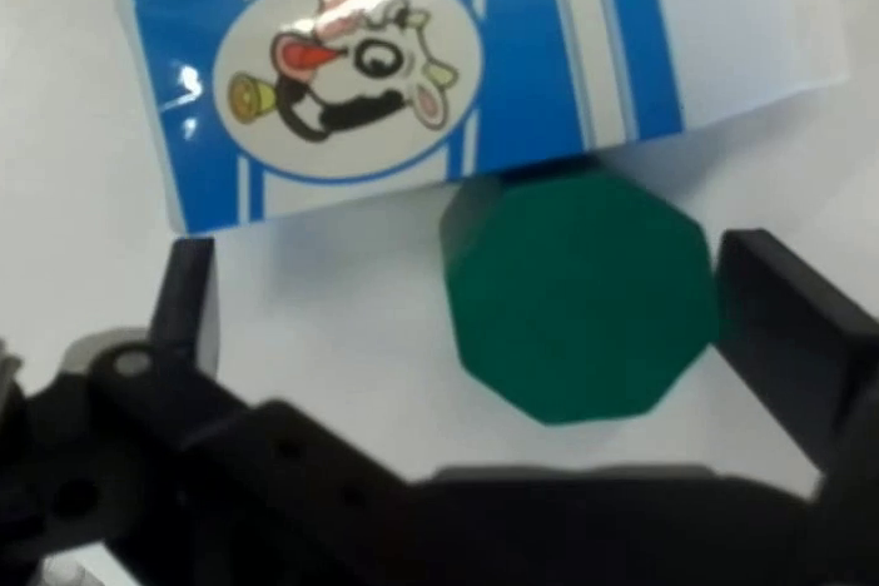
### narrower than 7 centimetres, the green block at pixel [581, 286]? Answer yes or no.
Yes.

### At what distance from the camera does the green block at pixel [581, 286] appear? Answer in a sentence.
The camera sees the green block at pixel [581, 286] at a depth of 13.4 centimetres.

